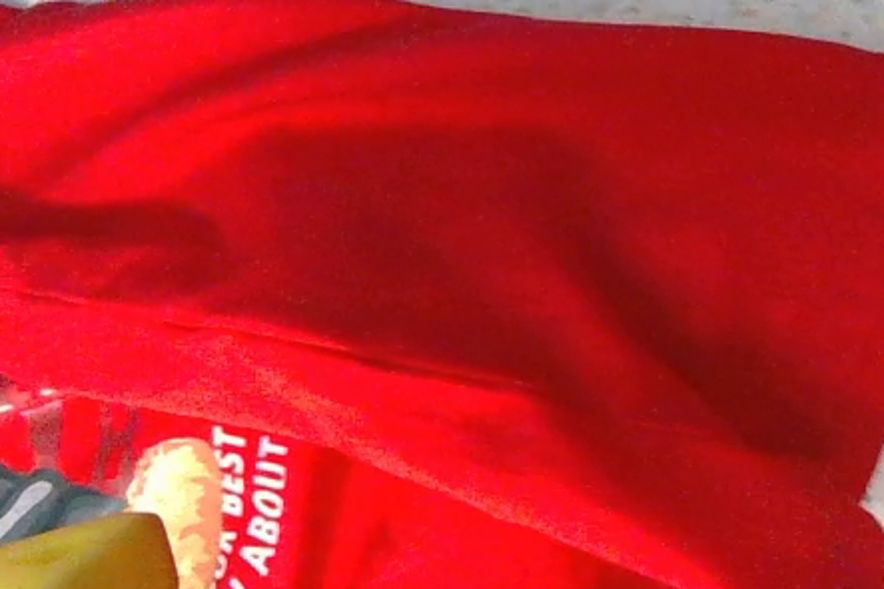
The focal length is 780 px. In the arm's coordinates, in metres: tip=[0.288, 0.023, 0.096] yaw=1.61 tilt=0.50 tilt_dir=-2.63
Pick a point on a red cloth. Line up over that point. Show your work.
Red cloth: pixel (583, 284)
Going straight down, the gripper lands at: (591, 455)
Offset right in the image ≈ -0.004 m
Offset up in the image ≈ 0.029 m
Image right, in the arm's axes = (cos(yaw), sin(yaw)) = (cos(1.61), sin(1.61)) = (-0.039, 0.999)
Image up, in the arm's axes = (-sin(yaw), cos(yaw)) = (-0.999, -0.039)
Move = offset right * image right + offset up * image up = -0.004 * (-0.039, 0.999) + 0.029 * (-0.999, -0.039) = (-0.029, -0.005) m
New position = tip + move = (0.288, 0.023) + (-0.029, -0.005) = (0.259, 0.018) m
Distance to move = sqrt((-0.029)^2 + (-0.005)^2) = 0.029 m
Lined up already (within 0.02 m)? 0.029 >= 0.02, so no
